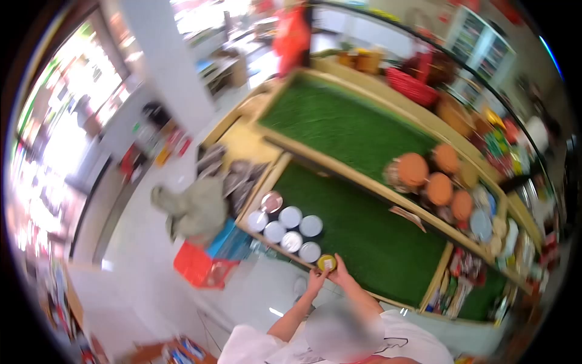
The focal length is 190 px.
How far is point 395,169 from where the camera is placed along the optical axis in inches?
19.44

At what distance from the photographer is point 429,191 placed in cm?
43.8

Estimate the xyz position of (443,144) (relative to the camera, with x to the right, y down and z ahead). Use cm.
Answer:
(52.9, -13.6, 49.6)

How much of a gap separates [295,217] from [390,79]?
29.31 inches

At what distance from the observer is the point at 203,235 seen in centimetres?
84.0

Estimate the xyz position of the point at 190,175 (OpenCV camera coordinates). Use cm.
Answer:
(-111.5, -7.8, 174.7)

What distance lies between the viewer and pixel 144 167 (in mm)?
1526

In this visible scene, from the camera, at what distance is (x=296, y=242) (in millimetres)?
767

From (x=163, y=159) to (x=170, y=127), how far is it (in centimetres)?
35.3

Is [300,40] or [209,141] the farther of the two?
[209,141]

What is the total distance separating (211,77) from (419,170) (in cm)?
206.7

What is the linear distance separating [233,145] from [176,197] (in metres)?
0.517

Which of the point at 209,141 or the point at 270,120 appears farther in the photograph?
the point at 209,141

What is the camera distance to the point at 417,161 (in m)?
0.456

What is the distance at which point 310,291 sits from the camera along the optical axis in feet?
1.959

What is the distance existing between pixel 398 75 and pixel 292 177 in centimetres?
83.2

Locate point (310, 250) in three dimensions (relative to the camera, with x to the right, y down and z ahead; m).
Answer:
(0.061, 0.279, 0.735)

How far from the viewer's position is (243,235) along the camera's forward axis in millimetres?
1004

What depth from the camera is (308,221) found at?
32.22 inches

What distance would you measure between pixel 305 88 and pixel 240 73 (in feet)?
6.362
